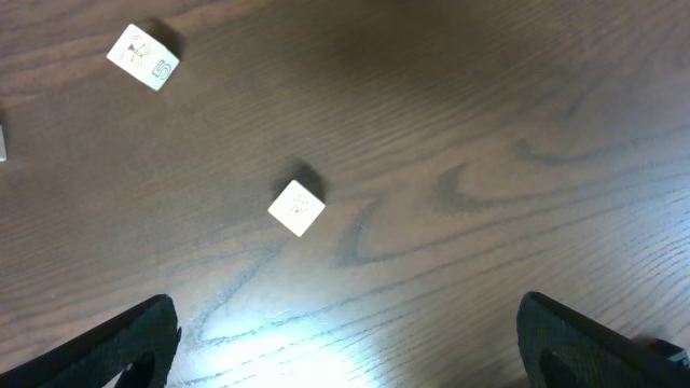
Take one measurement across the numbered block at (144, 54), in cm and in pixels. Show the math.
Physical size: about 3.0 cm
Edges: (131, 75), (155, 40)
Size in pixels = sqrt((155 - 131)^2 + (75 - 40)^2) = 42 px
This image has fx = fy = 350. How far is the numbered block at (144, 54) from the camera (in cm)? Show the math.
Depth = focal length * physical size / size in pixels = 350 * 3.0 / 42 = 25.0 cm
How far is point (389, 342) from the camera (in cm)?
28.7
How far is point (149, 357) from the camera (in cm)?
8.3
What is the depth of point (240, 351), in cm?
28.0
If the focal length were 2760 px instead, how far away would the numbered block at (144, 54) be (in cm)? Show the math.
Depth = focal length * physical size / size in pixels = 2760 * 3.0 / 42 = 197.1 cm
